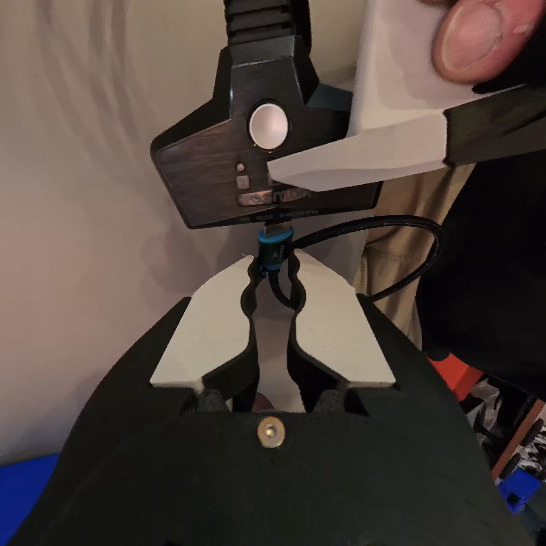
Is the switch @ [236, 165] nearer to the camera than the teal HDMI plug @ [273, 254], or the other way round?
switch

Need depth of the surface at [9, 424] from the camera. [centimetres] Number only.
17.7

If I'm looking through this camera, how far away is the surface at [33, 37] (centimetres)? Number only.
12.0

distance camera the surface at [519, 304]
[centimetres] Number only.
24.3

